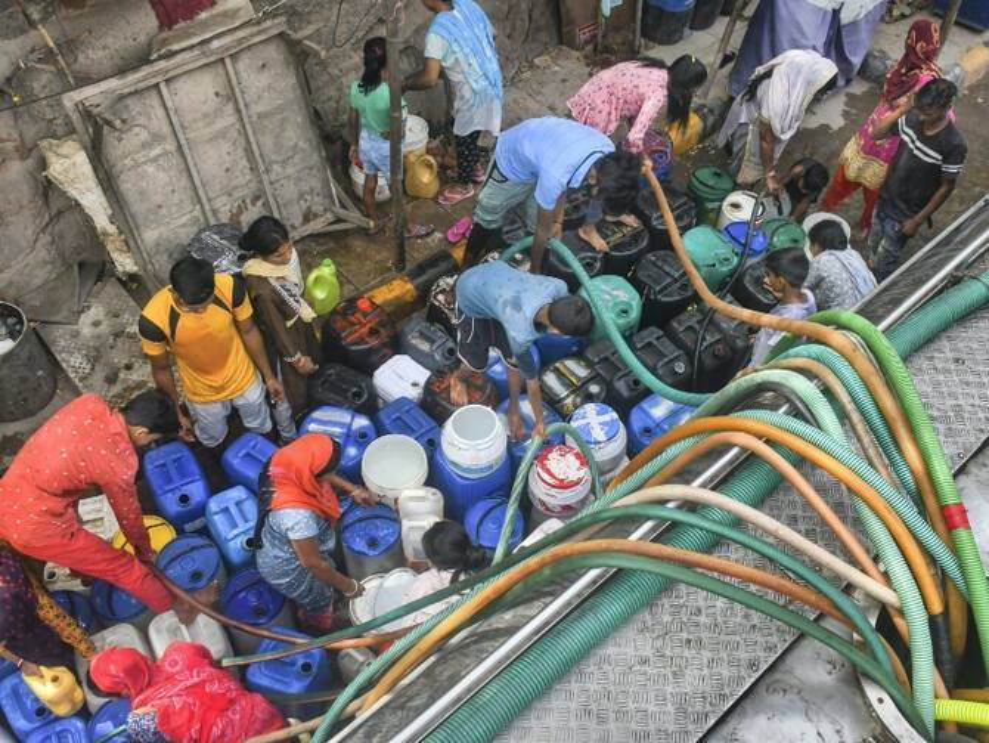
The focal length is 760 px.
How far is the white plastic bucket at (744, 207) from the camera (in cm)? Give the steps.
Edges: (719, 211), (765, 211)
Real size ≈ 35.9 cm
Size in the image = 765 - 719 = 46 px
Depth = focal length · real size / size in the image = 760 · 35.9 / 46 = 593.1 cm
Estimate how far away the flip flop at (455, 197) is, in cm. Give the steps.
Edges: (437, 202), (473, 186)
Real size ≈ 35.5 cm
Size in the image = √((473 - 437)² + (202 - 186)²) = 39 px
Depth = focal length · real size / size in the image = 760 · 35.5 / 39 = 691.8 cm
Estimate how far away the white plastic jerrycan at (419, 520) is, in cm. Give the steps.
Edges: (415, 487), (423, 563)
Real size ≈ 40.0 cm
Size in the image = √((423 - 415)² + (563 - 487)²) = 76 px
Depth = focal length · real size / size in the image = 760 · 40.0 / 76 = 400.0 cm
